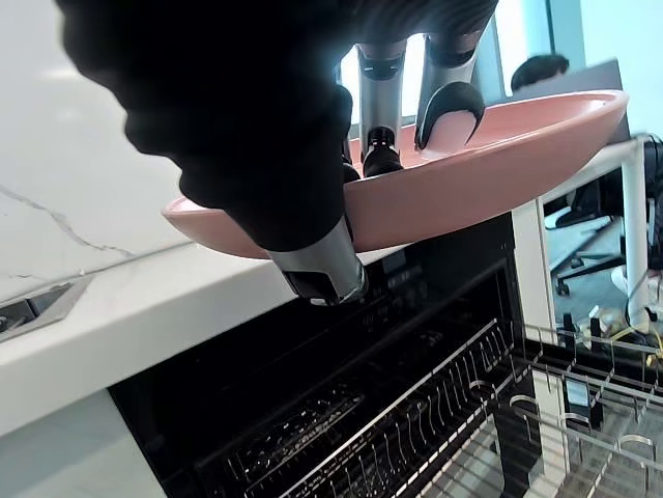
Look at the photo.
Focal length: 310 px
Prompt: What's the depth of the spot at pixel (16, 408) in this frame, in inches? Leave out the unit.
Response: 5.7

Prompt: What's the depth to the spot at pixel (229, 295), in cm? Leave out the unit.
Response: 19.4

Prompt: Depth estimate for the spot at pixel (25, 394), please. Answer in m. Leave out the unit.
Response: 0.146

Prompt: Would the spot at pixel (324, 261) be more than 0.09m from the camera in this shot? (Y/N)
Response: N

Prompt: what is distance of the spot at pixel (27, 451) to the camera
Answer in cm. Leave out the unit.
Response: 16.9

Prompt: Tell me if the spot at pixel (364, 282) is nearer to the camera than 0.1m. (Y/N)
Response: Y

